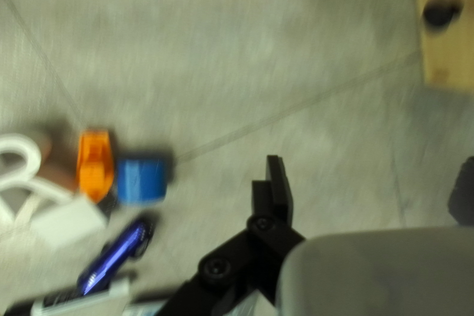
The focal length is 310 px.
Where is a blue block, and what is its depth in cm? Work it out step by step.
Pixel: (141, 183)
Edge pixels: (116, 182), (166, 181)
Size in the image = sqrt((166 - 116)^2 + (182 - 181)^2) = 50 px
Real size ≈ 4.4 cm
Distance = focal length * real size / size in the image = 310 * 4.4 / 50 = 27.3 cm
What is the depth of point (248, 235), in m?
0.106
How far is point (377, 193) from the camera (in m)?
0.418
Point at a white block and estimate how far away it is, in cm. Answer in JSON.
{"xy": [69, 223], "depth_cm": 27.9}
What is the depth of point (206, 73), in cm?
29.5
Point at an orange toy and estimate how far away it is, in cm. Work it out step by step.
Pixel: (96, 164)
Edge pixels: (95, 130), (95, 202)
Size in the image = 202 - 130 = 72 px
Real size ≈ 6.5 cm
Distance = focal length * real size / size in the image = 310 * 6.5 / 72 = 28.0 cm
